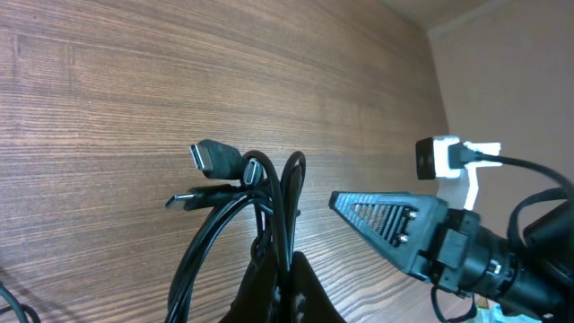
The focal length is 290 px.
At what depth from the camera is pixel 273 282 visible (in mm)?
71

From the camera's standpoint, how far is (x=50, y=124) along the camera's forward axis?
239 millimetres

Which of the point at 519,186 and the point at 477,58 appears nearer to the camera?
the point at 519,186

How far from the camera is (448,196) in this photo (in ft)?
0.823

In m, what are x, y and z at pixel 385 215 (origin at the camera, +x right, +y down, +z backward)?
(0.083, 0.046, -0.248)

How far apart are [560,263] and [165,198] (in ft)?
1.090

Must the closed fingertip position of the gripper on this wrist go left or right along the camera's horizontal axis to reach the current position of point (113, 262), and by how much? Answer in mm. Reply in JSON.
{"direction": "left", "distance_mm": 150}

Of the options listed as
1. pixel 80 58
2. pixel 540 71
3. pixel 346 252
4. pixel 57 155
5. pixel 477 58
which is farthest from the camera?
pixel 477 58

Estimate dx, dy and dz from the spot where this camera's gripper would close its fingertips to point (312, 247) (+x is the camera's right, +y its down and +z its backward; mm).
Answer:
(36, 85, -313)

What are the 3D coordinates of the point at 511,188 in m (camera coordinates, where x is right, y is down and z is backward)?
(0.588, 0.070, -0.755)

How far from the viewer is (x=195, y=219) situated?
1.001ft

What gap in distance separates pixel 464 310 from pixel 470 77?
0.617 metres

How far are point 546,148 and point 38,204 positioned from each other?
0.966 metres

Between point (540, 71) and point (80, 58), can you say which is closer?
point (80, 58)

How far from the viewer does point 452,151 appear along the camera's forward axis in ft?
0.835

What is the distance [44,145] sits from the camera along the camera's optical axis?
23.4 centimetres

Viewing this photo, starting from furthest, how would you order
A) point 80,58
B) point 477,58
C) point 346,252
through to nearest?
point 477,58
point 346,252
point 80,58

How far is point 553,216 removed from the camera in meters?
0.217

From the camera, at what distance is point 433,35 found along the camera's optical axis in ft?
2.871

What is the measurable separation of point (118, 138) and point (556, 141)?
0.915 meters

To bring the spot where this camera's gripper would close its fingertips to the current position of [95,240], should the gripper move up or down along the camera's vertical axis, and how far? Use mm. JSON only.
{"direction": "down", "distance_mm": 33}

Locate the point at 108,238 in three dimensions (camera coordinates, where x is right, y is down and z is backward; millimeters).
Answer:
(-156, 66, -250)

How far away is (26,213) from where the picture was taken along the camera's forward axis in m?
0.219

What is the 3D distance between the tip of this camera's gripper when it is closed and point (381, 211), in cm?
17.4

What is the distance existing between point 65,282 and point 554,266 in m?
0.374

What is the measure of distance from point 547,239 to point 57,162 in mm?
389
